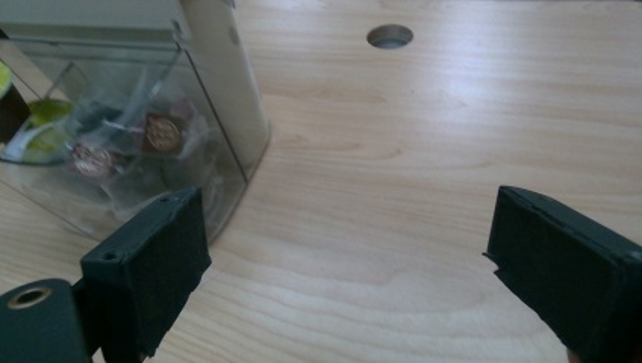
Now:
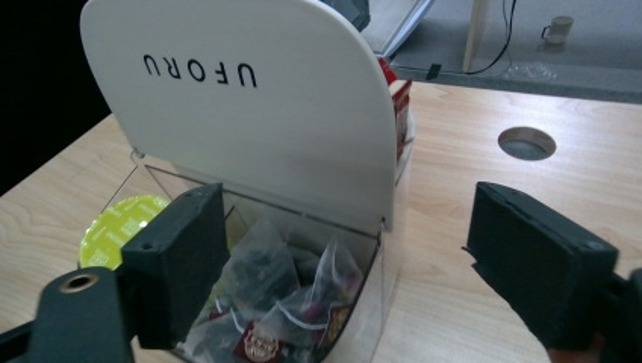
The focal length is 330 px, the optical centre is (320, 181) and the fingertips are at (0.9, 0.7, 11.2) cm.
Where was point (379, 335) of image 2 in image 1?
[242, 191]
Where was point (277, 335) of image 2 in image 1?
[106, 149]
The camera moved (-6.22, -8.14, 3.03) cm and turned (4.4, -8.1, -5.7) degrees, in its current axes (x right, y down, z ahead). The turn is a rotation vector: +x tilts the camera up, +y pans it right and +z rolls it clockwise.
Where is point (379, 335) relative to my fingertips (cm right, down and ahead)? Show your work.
Same point in image 1: (242, 191)
Lens distortion: small
Corrected for the turn = (242, 191) rotated by (-4.4, 8.1, 5.7) degrees = (288, 211)
Disparity in y = 211 - 335 = -124 px
Pixels from centre = 211 - 181 = 30 px
Depth = (focal length · move down - pixels from centre · move ahead) / disparity = (330 · (-8.14) - 30 · 3.03) / (-124) = (-2686.2 - 90.9) / (-124) = -2777.1 / (-124) = 22.4 cm
Right of the camera = (x - centre x) · depth / focal length = (379 - 320) · 22.4 / 330 = 4.0 cm
Down from the camera = (y - centre y) · depth / focal length = (335 - 181) · 22.4 / 330 = 10.5 cm
Offset = (right, down, depth) - fingertips = (4.0, 10.5, 22.4) - (0.9, 0.7, 11.2) = (3.1, 9.8, 11.2) cm
Between the fingers? no
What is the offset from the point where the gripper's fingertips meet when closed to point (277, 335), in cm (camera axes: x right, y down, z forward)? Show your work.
Same point in image 1: (106, 149)
Lens distortion: small
Corrected for the turn = (106, 149) rotated by (-4.4, 8.1, 5.7) degrees = (171, 159)
Disparity in y = 159 - 335 = -176 px
Pixels from centre = 159 - 181 = -22 px
Depth = (focal length · move down - pixels from centre · move ahead) / disparity = (330 · (-8.14) - (-22) · 3.03) / (-176) = (-2686.2 - (-66.66)) / (-176) = -2619.54 / (-176) = 14.9 cm
Right of the camera = (x - centre x) · depth / focal length = (277 - 320) · 14.9 / 330 = -1.9 cm
Down from the camera = (y - centre y) · depth / focal length = (335 - 181) · 14.9 / 330 = 7.0 cm
Offset = (right, down, depth) - fingertips = (-1.9, 7.0, 14.9) - (0.9, 0.7, 11.2) = (-2.8, 6.3, 3.7) cm
Between the fingers? no
